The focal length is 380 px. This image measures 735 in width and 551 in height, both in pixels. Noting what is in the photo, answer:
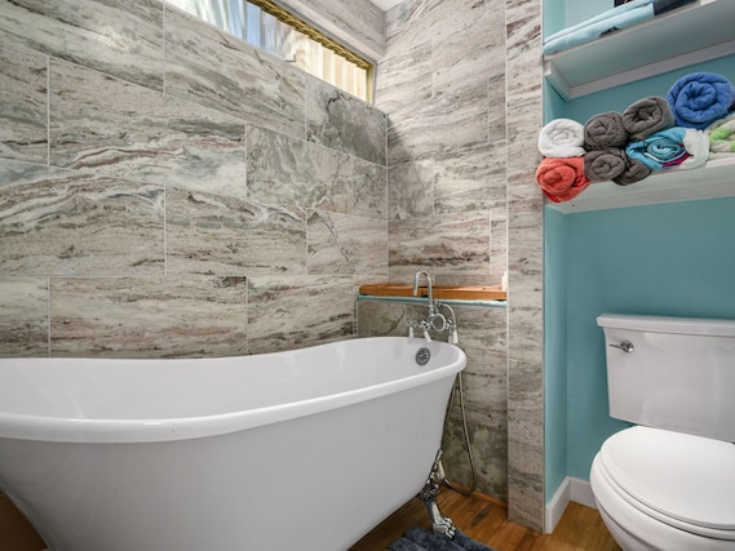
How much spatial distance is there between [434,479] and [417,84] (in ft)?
7.05

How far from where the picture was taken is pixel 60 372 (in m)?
1.17

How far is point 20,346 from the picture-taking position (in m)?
1.27

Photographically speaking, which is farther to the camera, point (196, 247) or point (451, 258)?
point (451, 258)

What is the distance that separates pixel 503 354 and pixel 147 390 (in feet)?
4.58

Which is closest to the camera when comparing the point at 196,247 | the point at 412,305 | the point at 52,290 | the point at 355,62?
the point at 52,290

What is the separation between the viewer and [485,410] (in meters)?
1.71

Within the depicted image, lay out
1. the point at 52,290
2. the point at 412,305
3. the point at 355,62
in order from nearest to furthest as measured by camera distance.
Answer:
the point at 52,290 → the point at 412,305 → the point at 355,62

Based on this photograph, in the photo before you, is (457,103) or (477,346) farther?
(457,103)

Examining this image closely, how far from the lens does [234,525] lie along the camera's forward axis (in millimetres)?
840

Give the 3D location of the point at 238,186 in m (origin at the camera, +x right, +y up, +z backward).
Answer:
(-0.60, 0.41, -1.76)

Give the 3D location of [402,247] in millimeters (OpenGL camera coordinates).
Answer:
(225, 181, -2406)

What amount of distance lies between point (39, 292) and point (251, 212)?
2.74 feet

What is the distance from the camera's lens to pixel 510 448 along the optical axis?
1564 millimetres

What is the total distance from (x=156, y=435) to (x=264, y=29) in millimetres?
2094

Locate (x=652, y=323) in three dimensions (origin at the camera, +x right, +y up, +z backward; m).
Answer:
(1.02, -0.17, -1.33)

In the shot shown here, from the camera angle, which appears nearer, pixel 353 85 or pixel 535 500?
pixel 535 500

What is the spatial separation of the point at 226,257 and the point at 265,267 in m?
0.20

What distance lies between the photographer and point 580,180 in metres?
1.31

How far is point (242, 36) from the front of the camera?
75.7 inches

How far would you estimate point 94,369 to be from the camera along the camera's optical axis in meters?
1.23

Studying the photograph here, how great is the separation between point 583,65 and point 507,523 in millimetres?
1910

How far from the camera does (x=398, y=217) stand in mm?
2432
